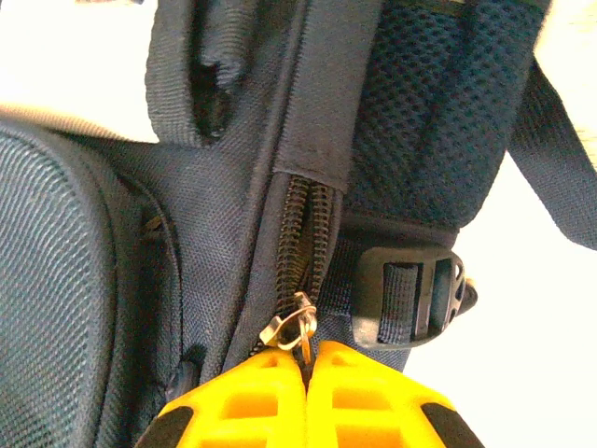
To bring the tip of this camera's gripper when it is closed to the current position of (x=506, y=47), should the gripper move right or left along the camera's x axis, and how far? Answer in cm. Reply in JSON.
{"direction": "right", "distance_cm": 5.3}

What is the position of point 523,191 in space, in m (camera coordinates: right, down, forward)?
(0.092, -0.013, 0.149)

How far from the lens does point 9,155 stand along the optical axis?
8.9 cm

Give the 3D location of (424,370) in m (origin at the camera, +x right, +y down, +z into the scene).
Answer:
(0.058, 0.069, 0.171)

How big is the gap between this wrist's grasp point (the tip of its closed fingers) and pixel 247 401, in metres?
0.025

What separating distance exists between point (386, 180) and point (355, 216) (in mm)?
13

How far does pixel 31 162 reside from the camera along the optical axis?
0.088 metres

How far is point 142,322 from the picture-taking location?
0.311ft

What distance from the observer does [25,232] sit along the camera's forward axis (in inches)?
3.54

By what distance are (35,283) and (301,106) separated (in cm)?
7.9

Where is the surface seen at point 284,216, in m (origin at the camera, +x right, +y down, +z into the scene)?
(-0.003, -0.002, 0.077)

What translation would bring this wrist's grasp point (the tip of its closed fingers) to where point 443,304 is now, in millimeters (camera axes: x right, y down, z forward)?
(37, -14, 5)

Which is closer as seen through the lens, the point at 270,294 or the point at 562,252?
the point at 270,294

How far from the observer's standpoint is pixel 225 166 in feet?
0.285

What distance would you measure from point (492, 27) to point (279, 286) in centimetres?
8.6

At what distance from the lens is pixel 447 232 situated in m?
0.104

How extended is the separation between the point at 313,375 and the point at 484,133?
0.076m

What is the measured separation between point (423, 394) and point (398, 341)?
0.029 meters

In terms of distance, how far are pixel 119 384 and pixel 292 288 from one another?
0.052m

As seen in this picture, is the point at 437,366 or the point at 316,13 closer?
the point at 316,13

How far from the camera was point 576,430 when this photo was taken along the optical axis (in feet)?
0.503

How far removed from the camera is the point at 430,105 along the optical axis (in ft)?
0.327

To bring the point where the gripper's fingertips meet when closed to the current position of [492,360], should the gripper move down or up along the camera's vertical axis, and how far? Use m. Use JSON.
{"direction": "down", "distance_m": 0.026}

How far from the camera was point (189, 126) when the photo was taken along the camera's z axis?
83 millimetres

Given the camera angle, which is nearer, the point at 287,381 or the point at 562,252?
the point at 287,381
